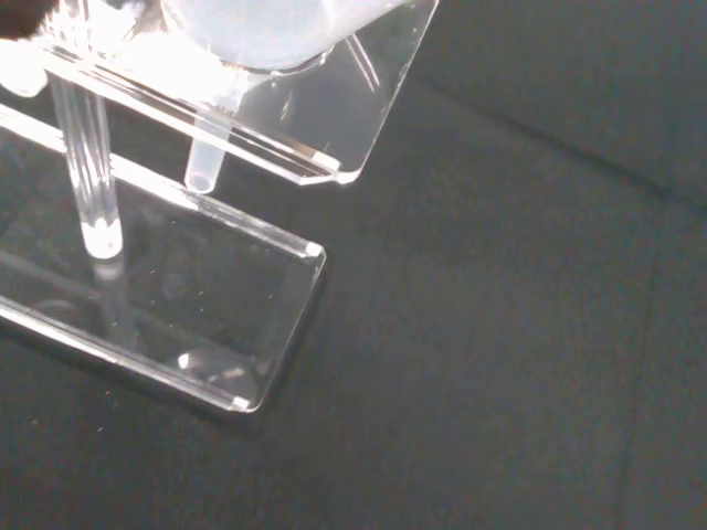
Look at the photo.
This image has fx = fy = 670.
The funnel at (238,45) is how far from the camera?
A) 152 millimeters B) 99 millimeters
A) 152 millimeters
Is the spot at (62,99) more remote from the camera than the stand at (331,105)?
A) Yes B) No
A) Yes
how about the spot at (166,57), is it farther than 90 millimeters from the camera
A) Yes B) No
A) Yes
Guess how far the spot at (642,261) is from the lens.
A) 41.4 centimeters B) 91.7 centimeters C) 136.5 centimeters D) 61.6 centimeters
A) 41.4 centimeters
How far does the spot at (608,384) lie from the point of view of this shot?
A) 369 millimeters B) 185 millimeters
A) 369 millimeters
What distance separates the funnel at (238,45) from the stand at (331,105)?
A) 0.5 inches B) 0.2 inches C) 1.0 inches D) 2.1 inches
C) 1.0 inches
